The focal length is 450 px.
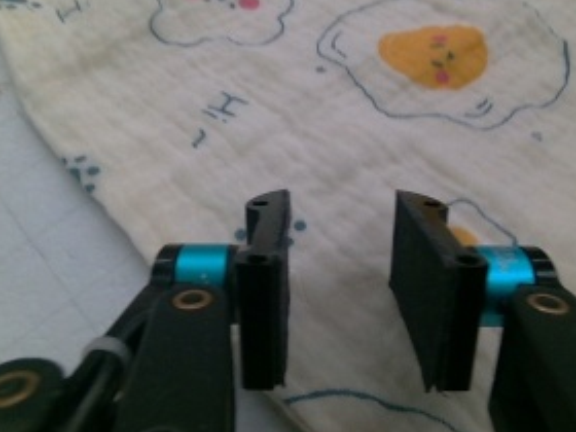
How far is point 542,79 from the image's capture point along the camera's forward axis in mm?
152

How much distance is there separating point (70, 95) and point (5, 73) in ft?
0.10

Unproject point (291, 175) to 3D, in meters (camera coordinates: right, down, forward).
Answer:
(0.001, -0.012, 0.132)

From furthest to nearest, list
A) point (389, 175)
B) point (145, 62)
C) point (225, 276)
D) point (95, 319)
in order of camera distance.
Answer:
point (145, 62) → point (389, 175) → point (95, 319) → point (225, 276)

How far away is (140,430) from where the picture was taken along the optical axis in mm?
47

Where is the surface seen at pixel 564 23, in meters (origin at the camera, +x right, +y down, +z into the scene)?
(0.108, -0.075, 0.168)

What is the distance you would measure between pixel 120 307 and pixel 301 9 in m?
0.13

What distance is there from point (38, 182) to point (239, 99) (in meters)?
0.07

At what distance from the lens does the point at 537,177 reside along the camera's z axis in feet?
0.43

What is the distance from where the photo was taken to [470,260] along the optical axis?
0.231ft

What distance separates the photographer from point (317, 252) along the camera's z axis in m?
0.12

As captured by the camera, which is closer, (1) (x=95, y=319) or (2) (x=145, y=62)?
(1) (x=95, y=319)

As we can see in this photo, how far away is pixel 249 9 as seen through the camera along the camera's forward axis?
17.5 centimetres

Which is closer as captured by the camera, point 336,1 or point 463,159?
point 463,159

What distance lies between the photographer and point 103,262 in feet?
0.39

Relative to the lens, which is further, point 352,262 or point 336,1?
point 336,1

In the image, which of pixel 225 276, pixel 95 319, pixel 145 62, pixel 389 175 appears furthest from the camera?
pixel 145 62

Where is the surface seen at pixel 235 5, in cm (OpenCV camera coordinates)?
(-2.1, -8.4, 17.6)

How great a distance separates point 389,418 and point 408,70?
0.11 metres

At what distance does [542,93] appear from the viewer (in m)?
0.15

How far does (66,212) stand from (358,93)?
3.86 inches

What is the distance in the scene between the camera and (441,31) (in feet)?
0.55
